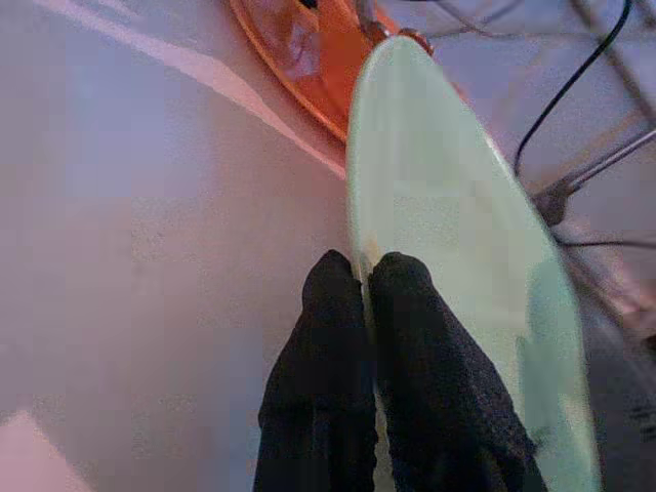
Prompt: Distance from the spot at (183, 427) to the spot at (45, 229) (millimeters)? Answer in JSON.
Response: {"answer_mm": 68}

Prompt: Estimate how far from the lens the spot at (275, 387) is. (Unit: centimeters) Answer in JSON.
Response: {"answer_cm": 7}

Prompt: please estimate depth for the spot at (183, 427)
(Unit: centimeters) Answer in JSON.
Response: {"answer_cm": 11}

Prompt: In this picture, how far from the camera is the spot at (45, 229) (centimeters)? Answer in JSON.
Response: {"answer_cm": 12}

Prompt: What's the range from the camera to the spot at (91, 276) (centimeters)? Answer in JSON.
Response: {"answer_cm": 12}

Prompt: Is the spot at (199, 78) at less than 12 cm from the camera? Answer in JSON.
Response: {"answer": false}

